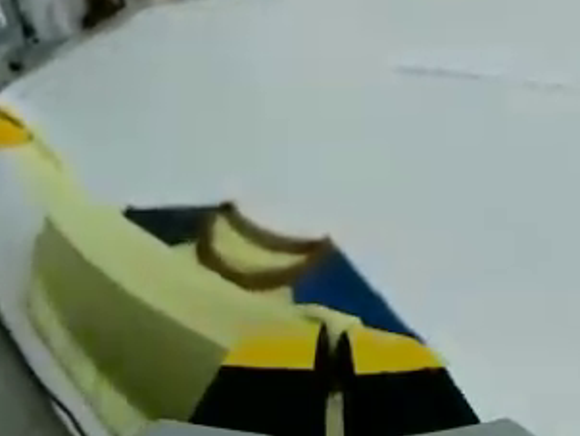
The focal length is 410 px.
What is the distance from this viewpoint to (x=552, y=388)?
0.628 ft

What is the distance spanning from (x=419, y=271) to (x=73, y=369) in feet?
0.941

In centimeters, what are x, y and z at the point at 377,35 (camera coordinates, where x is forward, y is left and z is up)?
(65.8, -15.2, 32.1)

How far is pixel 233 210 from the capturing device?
396 millimetres

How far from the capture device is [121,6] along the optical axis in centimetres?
523.1

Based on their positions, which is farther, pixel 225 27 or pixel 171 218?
pixel 225 27

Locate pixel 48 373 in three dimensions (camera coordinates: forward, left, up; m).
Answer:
(0.298, 0.214, -0.146)

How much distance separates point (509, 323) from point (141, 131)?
1.874ft

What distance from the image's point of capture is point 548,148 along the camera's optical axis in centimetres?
33.5

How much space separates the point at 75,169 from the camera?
1.893 feet

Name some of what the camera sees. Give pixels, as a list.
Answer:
- garment [131,283]

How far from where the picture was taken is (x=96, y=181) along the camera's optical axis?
52.5 centimetres

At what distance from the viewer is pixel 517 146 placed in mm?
351

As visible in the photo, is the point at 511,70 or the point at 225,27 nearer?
the point at 511,70

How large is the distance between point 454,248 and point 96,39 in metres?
1.752

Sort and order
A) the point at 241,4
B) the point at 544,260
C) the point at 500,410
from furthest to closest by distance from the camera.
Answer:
the point at 241,4 > the point at 544,260 > the point at 500,410

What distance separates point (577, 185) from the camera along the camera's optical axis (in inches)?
11.50

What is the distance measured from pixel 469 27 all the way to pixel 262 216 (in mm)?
510
